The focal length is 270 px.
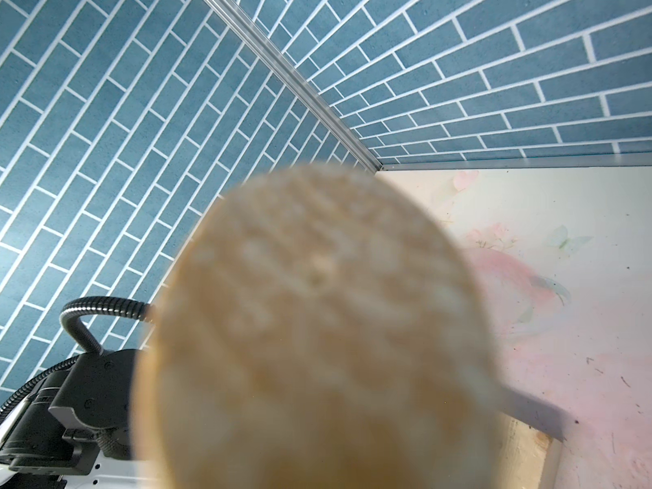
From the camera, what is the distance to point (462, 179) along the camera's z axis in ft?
1.90

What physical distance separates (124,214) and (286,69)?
518 mm

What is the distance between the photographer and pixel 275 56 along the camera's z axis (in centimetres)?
70.0

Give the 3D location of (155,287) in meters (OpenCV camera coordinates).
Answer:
(-0.436, 0.104, 0.694)

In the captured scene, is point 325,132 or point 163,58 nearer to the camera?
point 163,58

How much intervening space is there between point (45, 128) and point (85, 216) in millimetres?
170

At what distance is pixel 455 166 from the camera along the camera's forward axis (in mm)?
629

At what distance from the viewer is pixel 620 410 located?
273 millimetres

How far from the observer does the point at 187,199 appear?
692 mm

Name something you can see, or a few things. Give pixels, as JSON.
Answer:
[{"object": "hammer", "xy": [317, 339]}]

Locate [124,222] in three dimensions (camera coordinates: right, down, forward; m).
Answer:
(-0.472, -0.047, 0.640)

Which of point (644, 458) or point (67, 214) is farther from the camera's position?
point (67, 214)

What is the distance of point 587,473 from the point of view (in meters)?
0.27

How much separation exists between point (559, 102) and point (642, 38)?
105 mm

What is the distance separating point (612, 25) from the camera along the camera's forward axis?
0.30 m

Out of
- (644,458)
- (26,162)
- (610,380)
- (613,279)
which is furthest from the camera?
(26,162)

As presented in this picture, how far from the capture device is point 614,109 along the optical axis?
36.0 centimetres

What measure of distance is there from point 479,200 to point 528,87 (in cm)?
17.8
